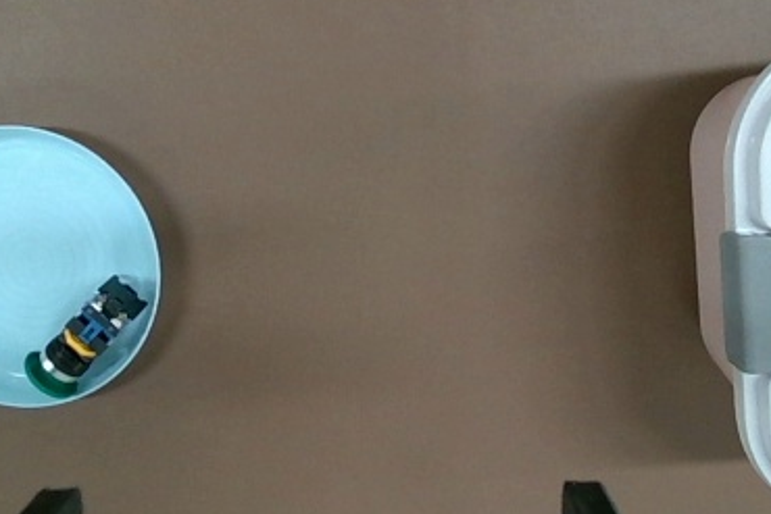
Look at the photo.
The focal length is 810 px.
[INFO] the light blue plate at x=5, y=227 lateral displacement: Left: 0.238 m
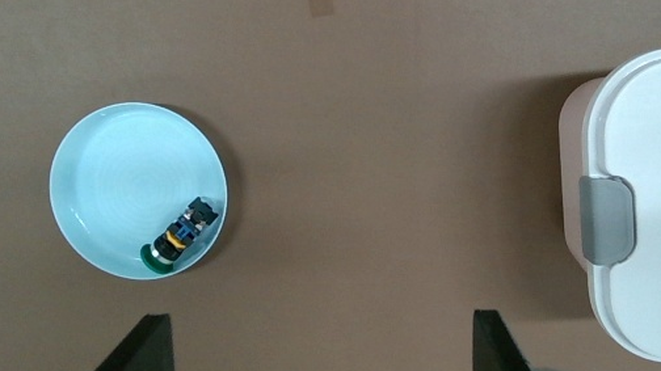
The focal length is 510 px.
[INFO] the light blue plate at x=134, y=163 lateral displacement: Left: 0.226 m
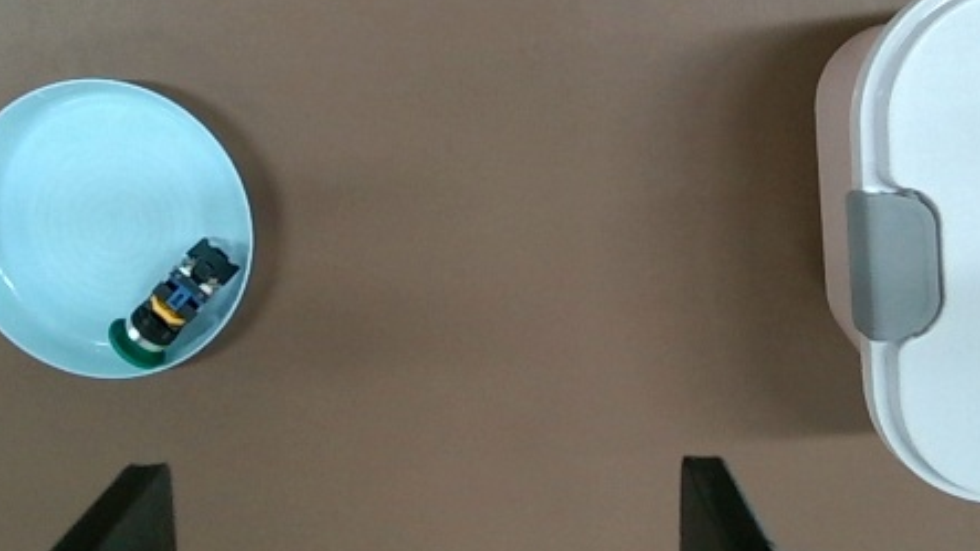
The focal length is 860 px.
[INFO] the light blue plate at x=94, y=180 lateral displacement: Left: 0.235 m
